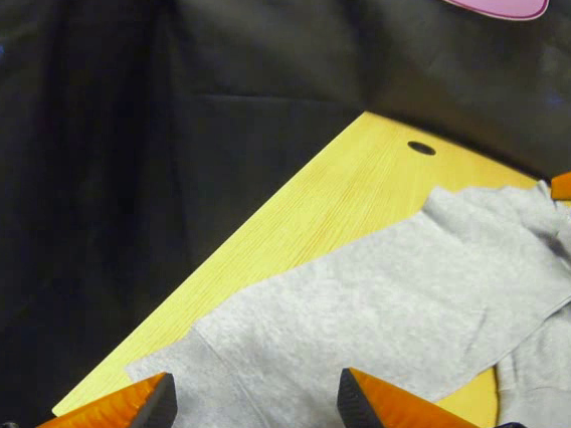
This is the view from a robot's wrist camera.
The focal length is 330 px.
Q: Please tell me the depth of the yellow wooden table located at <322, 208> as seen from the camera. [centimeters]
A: Somewhere near 30.8 centimeters.
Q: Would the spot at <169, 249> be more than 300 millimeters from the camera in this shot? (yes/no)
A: yes
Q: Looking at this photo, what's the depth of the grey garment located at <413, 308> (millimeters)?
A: I'd estimate 213 millimeters.
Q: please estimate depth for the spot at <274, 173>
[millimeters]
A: It's about 686 millimeters away.
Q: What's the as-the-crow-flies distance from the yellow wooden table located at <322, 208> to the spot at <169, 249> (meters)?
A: Roughly 0.536 meters.
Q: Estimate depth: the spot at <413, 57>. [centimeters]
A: Close to 50.0 centimeters.
